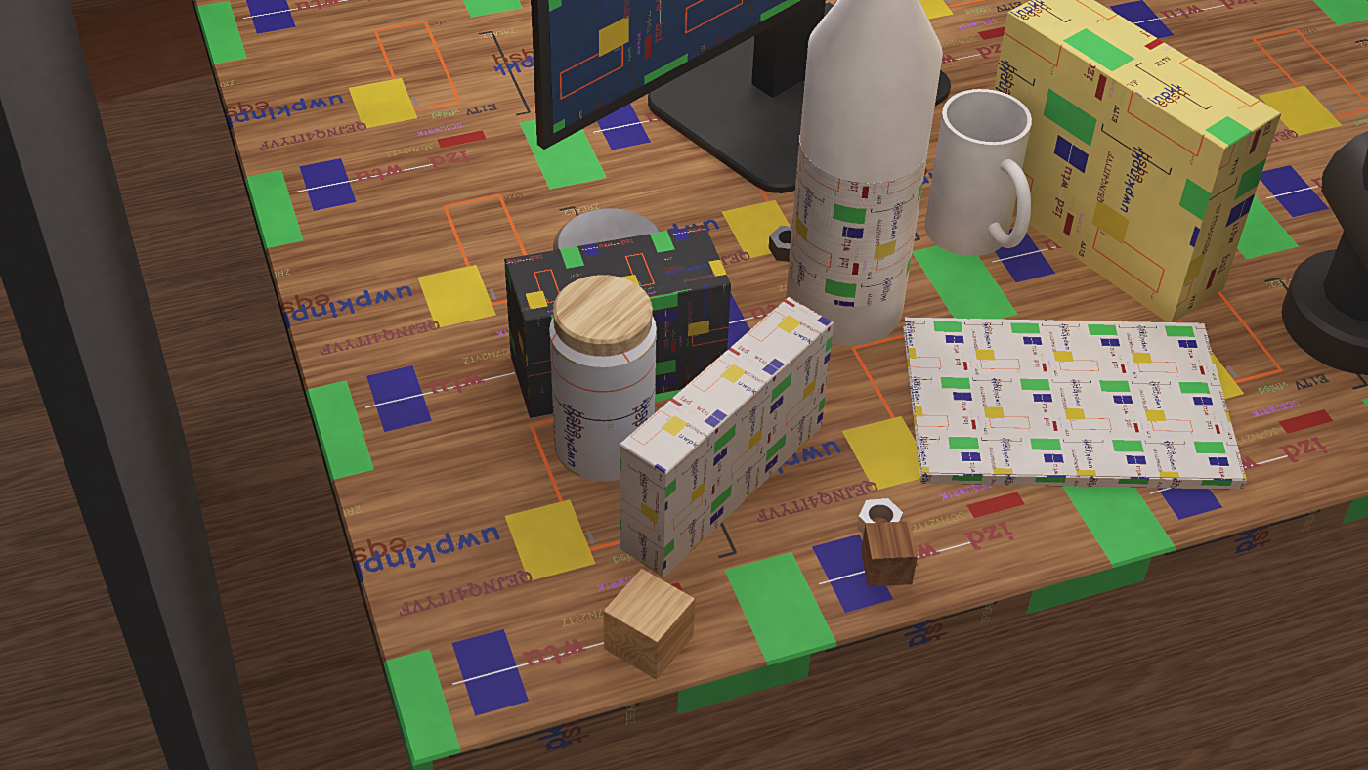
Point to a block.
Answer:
(649, 623)

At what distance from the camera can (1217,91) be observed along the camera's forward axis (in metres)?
1.27

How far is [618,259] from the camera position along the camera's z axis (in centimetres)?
124.3

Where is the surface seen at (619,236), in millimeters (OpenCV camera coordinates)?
(-48, -110, 1351)

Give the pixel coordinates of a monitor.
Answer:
(667, 43)

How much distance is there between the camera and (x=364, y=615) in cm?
217.3

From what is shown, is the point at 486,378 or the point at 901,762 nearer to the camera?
the point at 486,378

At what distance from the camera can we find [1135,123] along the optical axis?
1282mm

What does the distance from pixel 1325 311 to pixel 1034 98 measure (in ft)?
0.86

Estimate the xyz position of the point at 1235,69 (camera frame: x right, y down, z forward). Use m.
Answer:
(0.477, -0.272, 1.570)

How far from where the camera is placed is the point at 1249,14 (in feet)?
5.34

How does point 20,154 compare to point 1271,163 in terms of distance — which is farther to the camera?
point 1271,163

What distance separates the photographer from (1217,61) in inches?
62.13

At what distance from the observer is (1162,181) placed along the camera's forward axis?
128.8 centimetres

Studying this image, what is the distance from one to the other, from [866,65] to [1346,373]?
0.45 meters

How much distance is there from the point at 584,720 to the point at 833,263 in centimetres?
37.2

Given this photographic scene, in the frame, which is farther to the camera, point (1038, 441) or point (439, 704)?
point (1038, 441)

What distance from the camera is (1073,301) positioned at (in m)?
1.36

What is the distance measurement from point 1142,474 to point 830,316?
24.6 centimetres
